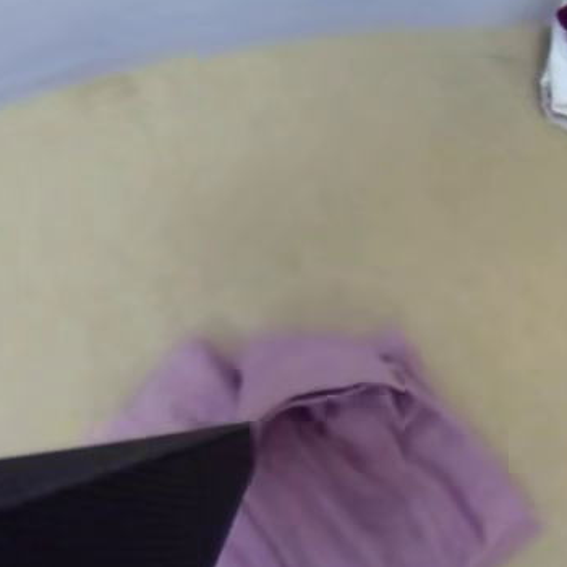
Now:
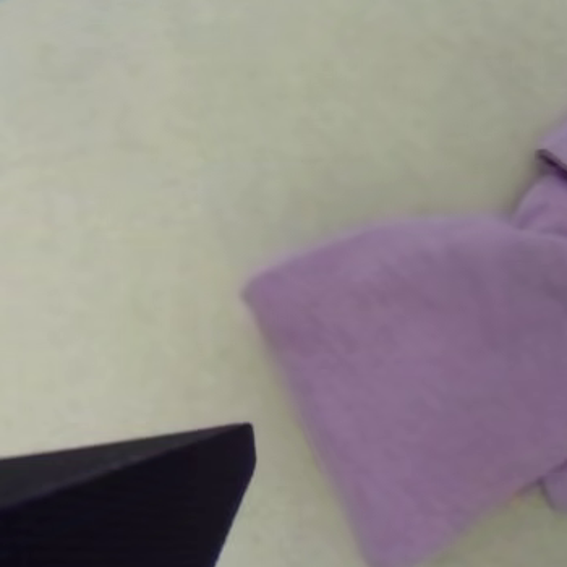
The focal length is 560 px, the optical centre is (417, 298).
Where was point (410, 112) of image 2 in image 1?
[0, 393]
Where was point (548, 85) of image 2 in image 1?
[153, 320]
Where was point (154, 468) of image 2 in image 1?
on the gripper
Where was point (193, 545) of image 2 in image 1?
on the gripper
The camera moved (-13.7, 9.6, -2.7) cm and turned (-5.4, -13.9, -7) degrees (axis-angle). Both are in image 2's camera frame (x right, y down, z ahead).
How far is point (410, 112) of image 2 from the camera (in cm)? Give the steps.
Match in image 1: (0, 393)
Lens distortion: too large to triangulate
Depth: about 27.2 cm
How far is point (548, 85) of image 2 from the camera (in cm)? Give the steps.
Match in image 1: (153, 320)
Lens distortion: too large to triangulate
Depth: about 29.6 cm
